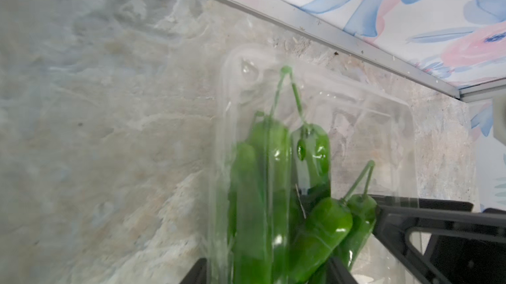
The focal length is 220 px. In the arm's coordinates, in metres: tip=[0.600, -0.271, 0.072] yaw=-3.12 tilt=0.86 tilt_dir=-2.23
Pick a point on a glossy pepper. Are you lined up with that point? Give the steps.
Glossy pepper: at (347, 248)
Where the gripper would land if it went straight down: (222, 241)
Gap right in the picture ~ 0.055 m
Gap up in the picture ~ -0.003 m
Picture right, in the arm's axes = (cos(yaw), sin(yaw)) = (cos(-3.12), sin(-3.12)) = (-1.000, -0.022)
Picture up, in the arm's axes = (-sin(yaw), cos(yaw)) = (0.022, -1.000)
Move = gap right * picture right + gap up * picture up = 0.055 * (-1.000, -0.022) + (-0.003) * (0.022, -1.000) = (-0.055, 0.002) m
New position = tip + move = (0.600, -0.271) + (-0.055, 0.002) = (0.545, -0.269) m
Length of the move = sqrt((-0.055)**2 + 0.002**2) = 0.055 m
Lined up (within 0.02 m)? 0.055 >= 0.02, so no
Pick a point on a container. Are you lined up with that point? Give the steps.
Container: at (365, 118)
Where the gripper would land if it went straight down: (222, 241)
Gap right in the picture ~ 0.159 m
Gap up in the picture ~ 0.093 m
Picture right, in the arm's axes = (cos(yaw), sin(yaw)) = (cos(-3.12), sin(-3.12)) = (-1.000, -0.022)
Picture up, in the arm's axes = (-sin(yaw), cos(yaw)) = (0.022, -1.000)
Move = gap right * picture right + gap up * picture up = 0.159 * (-1.000, -0.022) + 0.093 * (0.022, -1.000) = (-0.157, -0.096) m
New position = tip + move = (0.600, -0.271) + (-0.157, -0.096) = (0.443, -0.367) m
Length of the move = sqrt((-0.157)**2 + (-0.096)**2) = 0.184 m
Lined up (within 0.02 m)? 0.184 >= 0.02, so no
